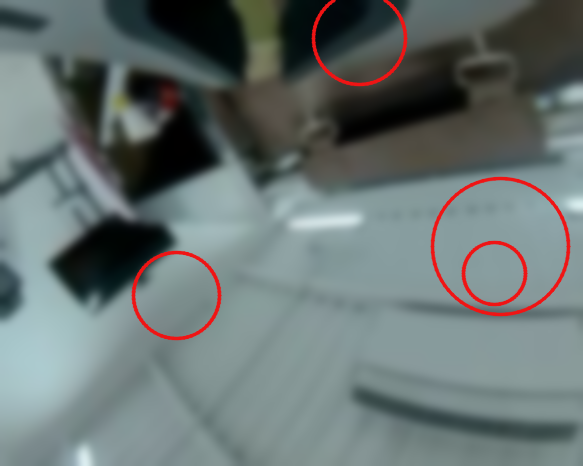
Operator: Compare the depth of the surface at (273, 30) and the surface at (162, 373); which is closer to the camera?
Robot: the surface at (273, 30)
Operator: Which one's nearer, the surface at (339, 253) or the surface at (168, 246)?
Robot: the surface at (168, 246)
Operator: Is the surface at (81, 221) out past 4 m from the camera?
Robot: no
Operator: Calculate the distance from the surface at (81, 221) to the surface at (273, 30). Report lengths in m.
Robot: approx. 2.93 m
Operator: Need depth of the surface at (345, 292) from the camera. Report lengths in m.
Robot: approx. 2.40 m
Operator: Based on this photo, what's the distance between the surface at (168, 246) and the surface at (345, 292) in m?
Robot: approx. 2.12 m
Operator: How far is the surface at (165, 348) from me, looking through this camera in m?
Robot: approx. 2.87 m
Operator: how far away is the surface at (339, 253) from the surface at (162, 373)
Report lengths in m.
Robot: approx. 2.73 m
